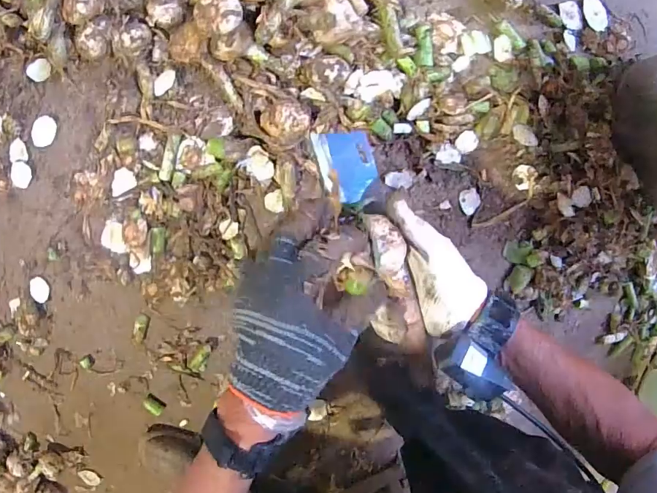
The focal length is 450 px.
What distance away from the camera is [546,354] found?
14.11 inches

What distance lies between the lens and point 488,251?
59.7 cm

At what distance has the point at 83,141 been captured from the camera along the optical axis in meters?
0.529

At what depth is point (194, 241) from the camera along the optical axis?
568 mm

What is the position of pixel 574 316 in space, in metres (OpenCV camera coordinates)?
(0.388, 0.104, 0.628)

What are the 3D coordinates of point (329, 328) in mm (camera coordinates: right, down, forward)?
(0, 58, 317)

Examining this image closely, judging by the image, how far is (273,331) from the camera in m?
0.304

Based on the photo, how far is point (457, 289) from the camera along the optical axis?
1.230ft

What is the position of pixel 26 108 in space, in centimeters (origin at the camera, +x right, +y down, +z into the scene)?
(-42.7, -20.7, 51.2)

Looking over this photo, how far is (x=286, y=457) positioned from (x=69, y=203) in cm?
49.5

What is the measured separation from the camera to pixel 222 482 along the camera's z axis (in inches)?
12.17

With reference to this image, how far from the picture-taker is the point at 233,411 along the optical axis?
31.5 cm

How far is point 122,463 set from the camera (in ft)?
2.100
